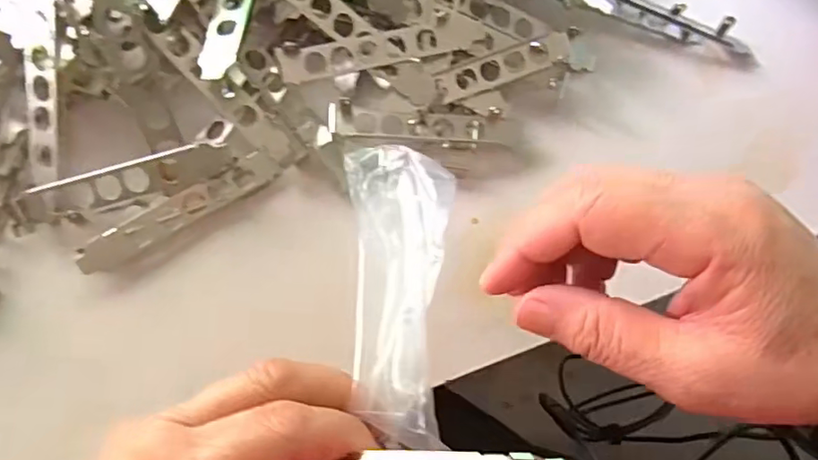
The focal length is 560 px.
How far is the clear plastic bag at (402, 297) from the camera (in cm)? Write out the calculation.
Edge pixels: (398, 145), (398, 448)
Real size ≈ 13.8 cm
Size in pixels = 448 − 145 = 303 px
Depth = focal length × real size ÷ size in pixels = 560 × 13.8 ÷ 303 = 25.5 cm
